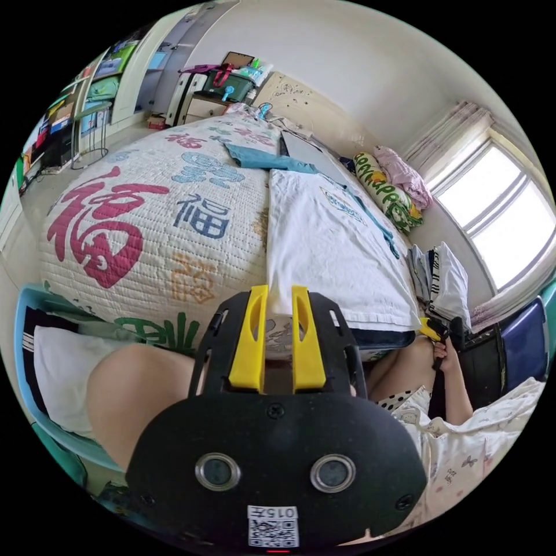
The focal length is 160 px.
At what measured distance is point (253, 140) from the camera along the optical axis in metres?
0.58

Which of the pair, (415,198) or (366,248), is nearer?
(366,248)

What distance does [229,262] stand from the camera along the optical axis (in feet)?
0.71

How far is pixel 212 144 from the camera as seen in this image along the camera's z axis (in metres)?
0.39

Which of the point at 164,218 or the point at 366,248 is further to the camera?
the point at 366,248

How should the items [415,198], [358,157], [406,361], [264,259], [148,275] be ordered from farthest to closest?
[358,157] → [415,198] → [406,361] → [264,259] → [148,275]

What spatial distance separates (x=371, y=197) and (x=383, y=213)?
0.793 feet

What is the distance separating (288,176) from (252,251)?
1.185 ft

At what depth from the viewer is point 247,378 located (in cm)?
6.2

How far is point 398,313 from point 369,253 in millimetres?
203

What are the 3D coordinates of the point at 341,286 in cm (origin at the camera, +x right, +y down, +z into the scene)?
(12.1, 0.6, 31.1)

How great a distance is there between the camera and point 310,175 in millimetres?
555

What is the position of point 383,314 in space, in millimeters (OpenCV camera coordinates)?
(256, 75, 358)

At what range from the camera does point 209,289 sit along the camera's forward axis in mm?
215

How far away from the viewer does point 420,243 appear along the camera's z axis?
1373 mm

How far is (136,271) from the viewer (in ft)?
0.54

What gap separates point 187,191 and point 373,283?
0.47 m

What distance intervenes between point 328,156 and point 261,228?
1668mm

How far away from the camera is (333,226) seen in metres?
0.41

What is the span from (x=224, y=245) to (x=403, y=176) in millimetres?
1844

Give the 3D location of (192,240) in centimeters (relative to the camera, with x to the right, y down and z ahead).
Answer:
(-12.0, -5.9, 19.8)

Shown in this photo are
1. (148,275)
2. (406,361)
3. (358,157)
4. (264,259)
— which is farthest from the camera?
(358,157)

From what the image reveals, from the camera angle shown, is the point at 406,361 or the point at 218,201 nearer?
the point at 218,201
